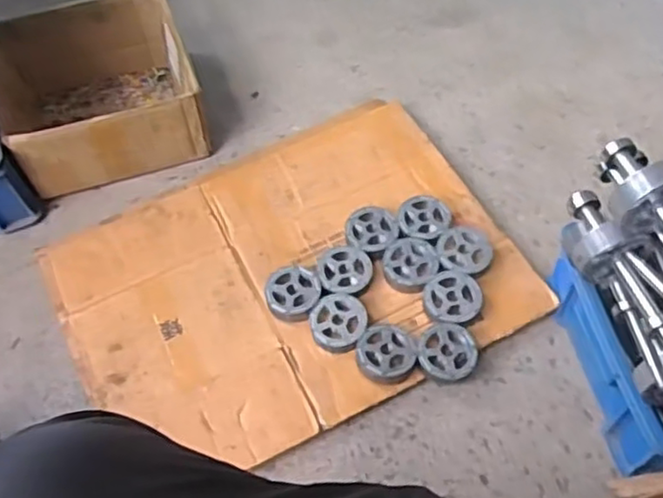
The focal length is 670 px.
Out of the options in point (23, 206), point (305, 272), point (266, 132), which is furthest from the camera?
point (266, 132)

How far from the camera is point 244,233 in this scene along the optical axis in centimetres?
102.8

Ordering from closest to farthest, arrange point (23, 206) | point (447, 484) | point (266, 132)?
point (447, 484) → point (23, 206) → point (266, 132)

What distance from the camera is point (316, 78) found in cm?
124.6

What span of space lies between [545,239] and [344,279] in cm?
31.4

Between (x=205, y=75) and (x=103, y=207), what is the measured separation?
1.111 feet

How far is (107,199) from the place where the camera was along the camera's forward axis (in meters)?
1.114

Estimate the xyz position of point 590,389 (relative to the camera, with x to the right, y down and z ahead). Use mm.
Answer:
(345, 187, 896)

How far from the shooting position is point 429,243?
978mm

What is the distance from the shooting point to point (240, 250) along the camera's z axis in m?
1.013

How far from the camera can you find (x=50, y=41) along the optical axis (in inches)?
46.94

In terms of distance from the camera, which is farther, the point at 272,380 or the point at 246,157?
the point at 246,157

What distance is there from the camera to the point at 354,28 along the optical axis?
131.3 centimetres

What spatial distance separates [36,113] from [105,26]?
20.0cm

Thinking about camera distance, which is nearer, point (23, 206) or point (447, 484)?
point (447, 484)

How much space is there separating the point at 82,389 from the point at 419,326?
1.562ft

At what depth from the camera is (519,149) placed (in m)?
1.127

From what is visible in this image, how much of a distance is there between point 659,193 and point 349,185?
0.516m

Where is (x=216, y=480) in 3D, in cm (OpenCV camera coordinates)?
(-6.4, 12.8, 37.3)

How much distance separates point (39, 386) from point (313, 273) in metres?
0.419

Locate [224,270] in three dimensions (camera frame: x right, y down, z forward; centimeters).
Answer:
(-15.9, 3.2, 99.4)

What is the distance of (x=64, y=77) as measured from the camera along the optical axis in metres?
1.230
